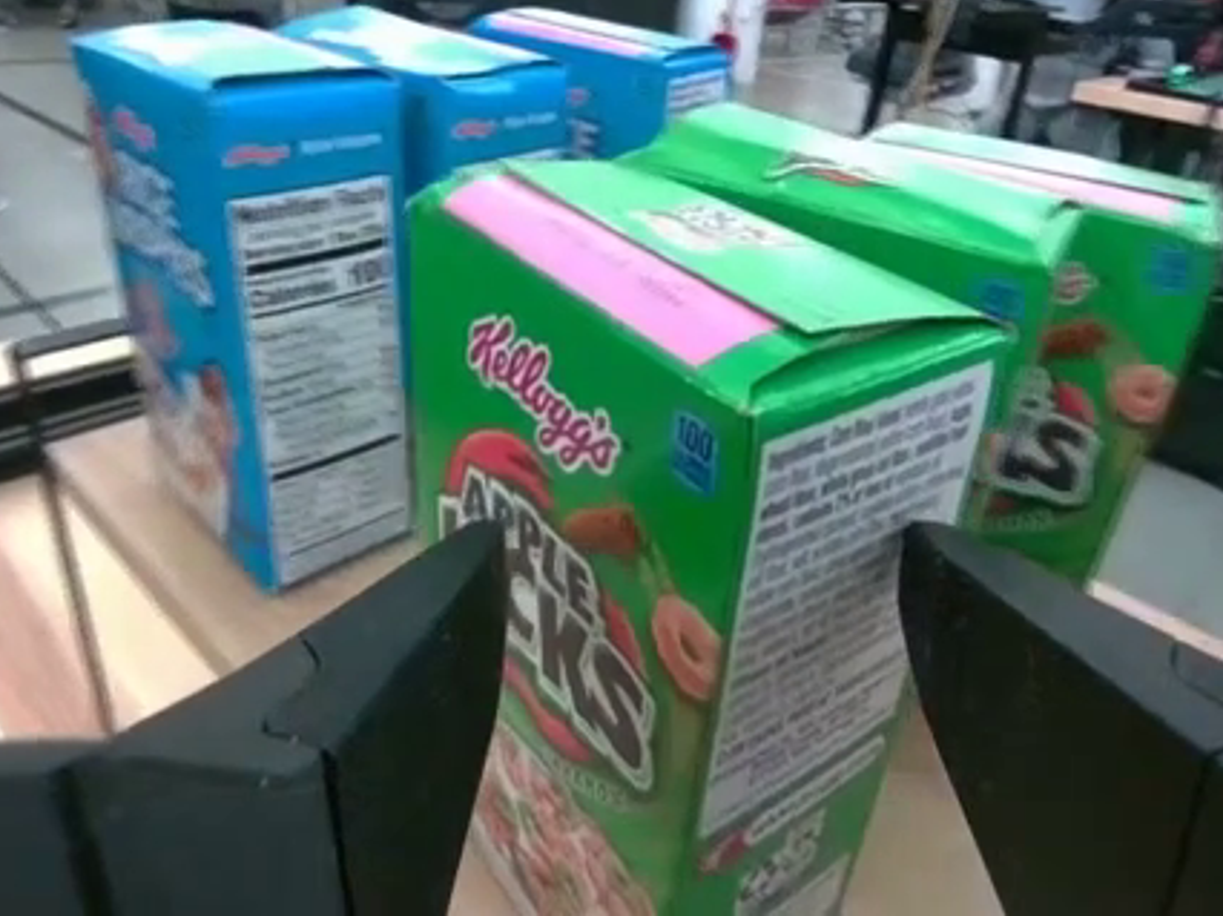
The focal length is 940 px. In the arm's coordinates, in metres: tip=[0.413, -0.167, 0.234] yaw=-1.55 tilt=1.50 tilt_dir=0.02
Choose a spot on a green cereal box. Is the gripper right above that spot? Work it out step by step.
Green cereal box: pixel (704, 412)
Going straight down, the gripper lands at: (713, 565)
Gap right in the picture ~ -0.004 m
Gap up in the picture ~ -0.005 m, after correcting for the viewing angle (in raw pixels, the point is above the landing spot)
Picture right, in the arm's axes = (cos(yaw), sin(yaw)) = (cos(-1.55), sin(-1.55)) = (0.021, -1.000)
Picture up, in the arm's axes = (-sin(yaw), cos(yaw)) = (1.000, 0.021)
Move = gap right * picture right + gap up * picture up = -0.004 * (0.021, -1.000) + (-0.005) * (1.000, 0.021) = (-0.005, 0.004) m
Target = tip + move = (0.413, -0.167) + (-0.005, 0.004) = (0.408, -0.163) m
Length of the move = sqrt((-0.005)**2 + 0.004**2) = 0.006 m
Lined up (within 0.02 m)? 0.006 < 0.02, so yes
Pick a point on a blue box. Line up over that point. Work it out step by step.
Blue box: pixel (245, 124)
Going straight down, the gripper lands at: (713, 565)
Gap right in the picture ~ -0.088 m
Gap up in the picture ~ 0.099 m
Picture right, in the arm's axes = (cos(yaw), sin(yaw)) = (cos(-1.55), sin(-1.55)) = (0.021, -1.000)
Picture up, in the arm's axes = (-sin(yaw), cos(yaw)) = (1.000, 0.021)
Move = gap right * picture right + gap up * picture up = -0.088 * (0.021, -1.000) + 0.099 * (1.000, 0.021) = (0.097, 0.090) m
Target = tip + move = (0.413, -0.167) + (0.097, 0.090) = (0.510, -0.077) m
Length of the move = sqrt(0.097**2 + 0.090**2) = 0.132 m
Lined up to begin with (within 0.02 m)? 0.132 >= 0.02, so no
